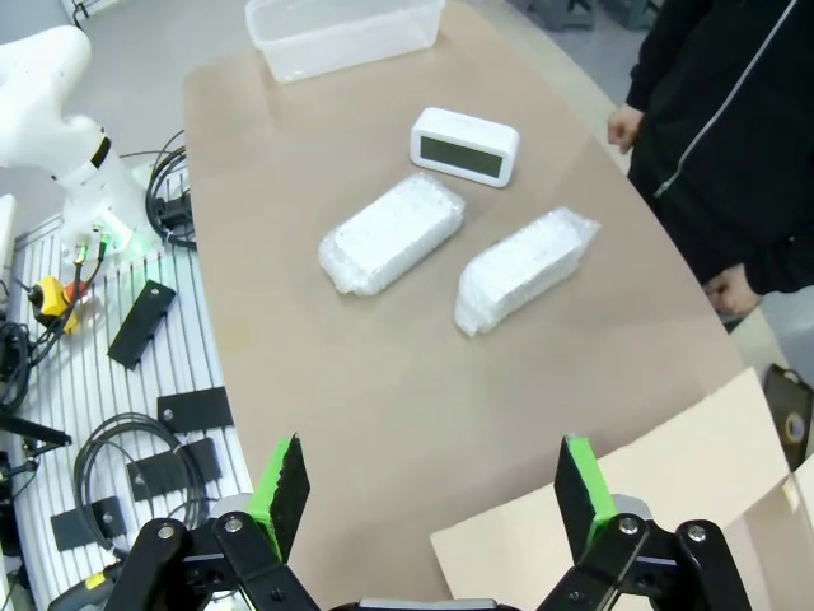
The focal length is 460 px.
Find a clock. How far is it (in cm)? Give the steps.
Position in the image: (464, 145)
Edge pixels: (411, 132), (516, 160)
Apparent size = sqrt((516 - 411)^2 + (160 - 132)^2) = 109 px
Real size: about 13.6 cm
Distance = focal length * real size / apparent size = 460 * 13.6 / 109 = 57.4 cm
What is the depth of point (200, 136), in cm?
65.4
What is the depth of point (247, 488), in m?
0.571
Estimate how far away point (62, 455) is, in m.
0.588
